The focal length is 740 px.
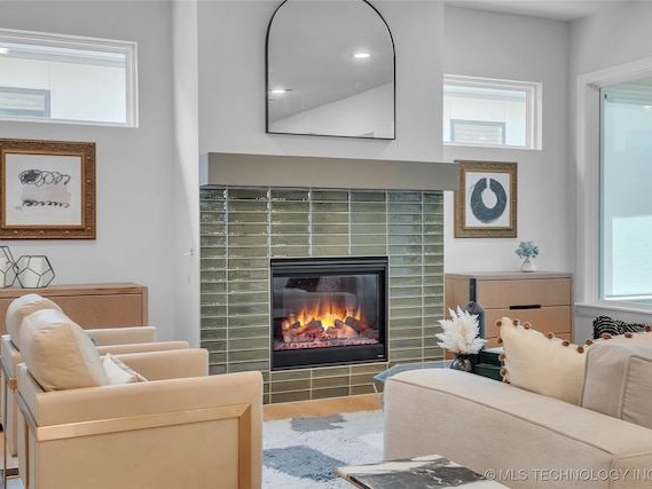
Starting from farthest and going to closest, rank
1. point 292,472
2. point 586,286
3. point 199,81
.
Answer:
point 586,286 > point 199,81 > point 292,472

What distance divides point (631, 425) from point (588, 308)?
181 inches

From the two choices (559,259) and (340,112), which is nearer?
(340,112)

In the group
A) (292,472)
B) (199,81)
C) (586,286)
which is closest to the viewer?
(292,472)

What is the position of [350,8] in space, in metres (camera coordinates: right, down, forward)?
(0.17, -1.65, 5.16)

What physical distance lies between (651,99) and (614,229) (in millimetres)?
1127

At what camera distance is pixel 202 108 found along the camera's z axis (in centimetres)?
480

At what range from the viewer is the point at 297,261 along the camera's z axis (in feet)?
16.5

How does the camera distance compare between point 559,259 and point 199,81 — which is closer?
point 199,81

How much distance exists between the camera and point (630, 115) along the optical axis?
6.16 meters

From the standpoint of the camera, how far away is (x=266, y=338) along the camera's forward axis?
496 centimetres

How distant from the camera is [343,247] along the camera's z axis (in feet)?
16.9

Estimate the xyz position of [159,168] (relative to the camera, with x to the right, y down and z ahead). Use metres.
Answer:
(-1.21, -0.55, 5.41)

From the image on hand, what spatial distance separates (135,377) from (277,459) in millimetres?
1205

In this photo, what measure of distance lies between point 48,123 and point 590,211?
4.46m

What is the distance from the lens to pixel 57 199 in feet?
16.7

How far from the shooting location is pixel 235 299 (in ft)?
16.0

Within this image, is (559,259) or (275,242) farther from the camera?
(559,259)

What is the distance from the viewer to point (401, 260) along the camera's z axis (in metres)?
5.33

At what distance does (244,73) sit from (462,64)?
2.14 metres

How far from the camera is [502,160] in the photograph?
20.8 ft

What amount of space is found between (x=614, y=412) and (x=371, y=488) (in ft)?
2.47

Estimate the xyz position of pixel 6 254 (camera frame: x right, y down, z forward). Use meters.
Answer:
(-2.14, 0.07, 4.95)
